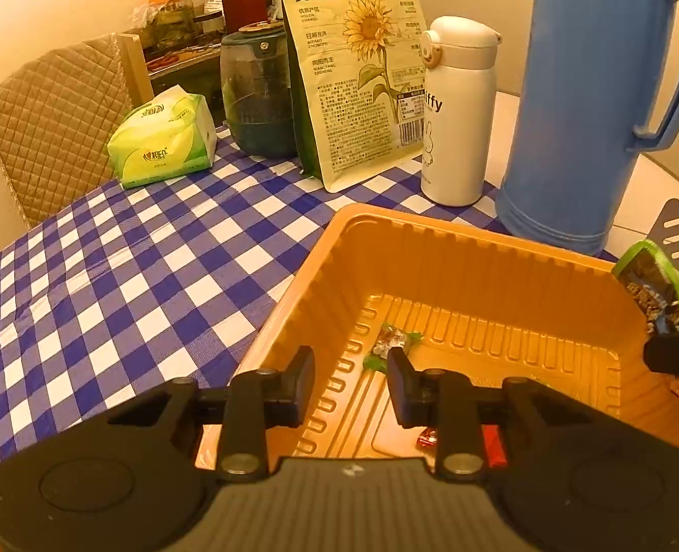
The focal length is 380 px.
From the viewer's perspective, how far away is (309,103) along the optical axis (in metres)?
0.359

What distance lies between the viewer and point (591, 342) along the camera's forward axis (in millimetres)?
251

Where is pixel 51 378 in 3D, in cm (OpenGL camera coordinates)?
(-26.3, -9.5, -26.2)

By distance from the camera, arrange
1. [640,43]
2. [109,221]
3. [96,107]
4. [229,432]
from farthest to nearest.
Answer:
[96,107]
[109,221]
[640,43]
[229,432]

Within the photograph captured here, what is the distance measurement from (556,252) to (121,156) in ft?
1.625

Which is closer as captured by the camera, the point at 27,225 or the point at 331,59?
the point at 331,59

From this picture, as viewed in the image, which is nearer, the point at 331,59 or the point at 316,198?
the point at 331,59

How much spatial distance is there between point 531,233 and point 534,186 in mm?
48

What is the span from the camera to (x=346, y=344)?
0.909 feet

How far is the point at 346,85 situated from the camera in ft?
1.207

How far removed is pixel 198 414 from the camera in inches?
3.54

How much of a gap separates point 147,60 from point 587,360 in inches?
46.07

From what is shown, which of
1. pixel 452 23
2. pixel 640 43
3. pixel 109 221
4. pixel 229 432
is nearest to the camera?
pixel 229 432

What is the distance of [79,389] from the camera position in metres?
0.256

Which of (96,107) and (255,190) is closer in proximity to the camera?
(255,190)

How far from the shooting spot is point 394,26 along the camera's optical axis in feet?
1.228

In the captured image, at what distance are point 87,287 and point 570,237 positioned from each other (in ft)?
1.590

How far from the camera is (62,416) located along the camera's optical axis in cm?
23.7

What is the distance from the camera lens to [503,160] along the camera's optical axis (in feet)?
1.448

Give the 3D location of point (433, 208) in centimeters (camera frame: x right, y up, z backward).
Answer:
(9.8, 7.0, -38.2)

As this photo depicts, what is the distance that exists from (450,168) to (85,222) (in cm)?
45.5

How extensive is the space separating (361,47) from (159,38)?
891 mm

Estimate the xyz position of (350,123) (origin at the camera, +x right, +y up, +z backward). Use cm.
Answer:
(1.1, 16.5, -38.8)
